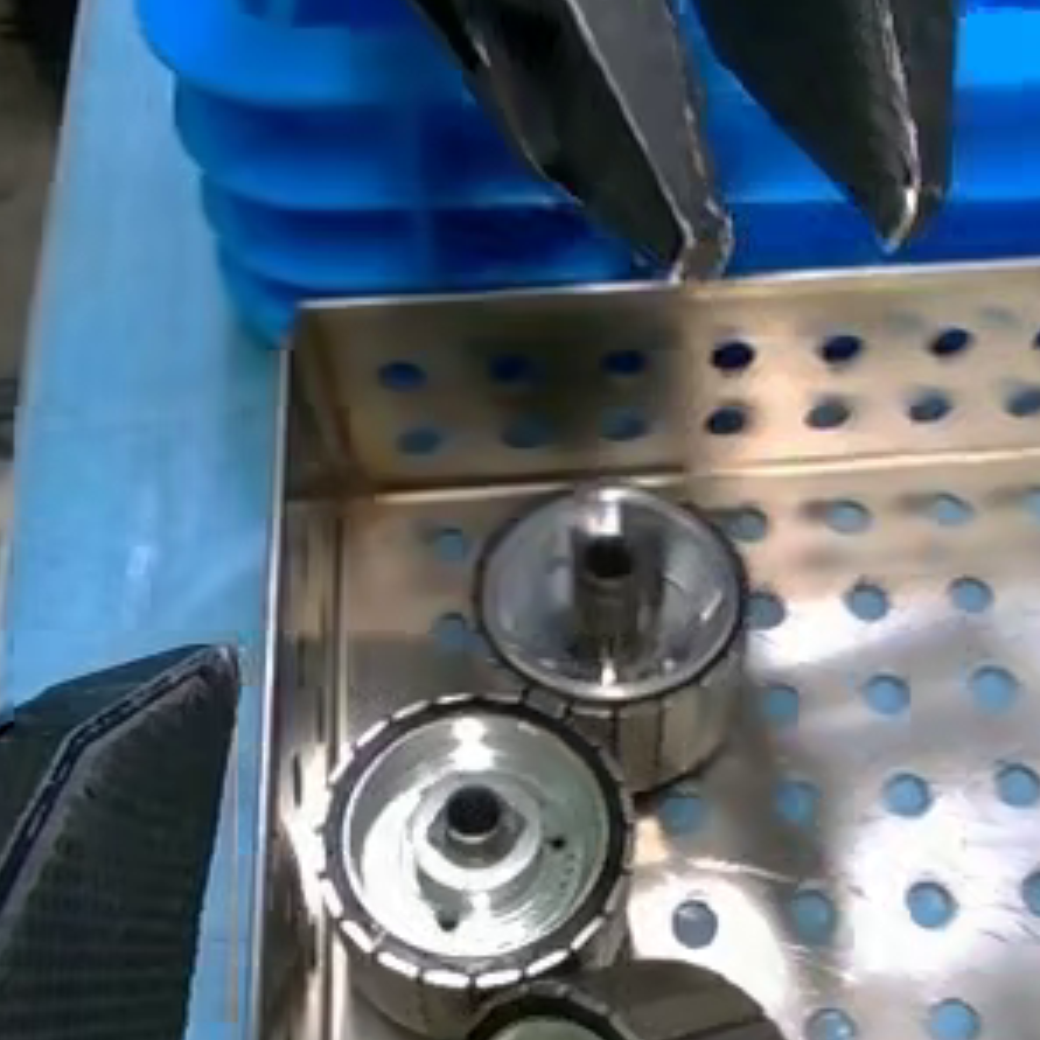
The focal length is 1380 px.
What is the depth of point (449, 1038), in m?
0.155
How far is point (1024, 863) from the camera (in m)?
0.170
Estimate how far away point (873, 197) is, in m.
0.109
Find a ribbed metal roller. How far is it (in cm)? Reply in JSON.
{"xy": [611, 600], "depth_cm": 16.3}
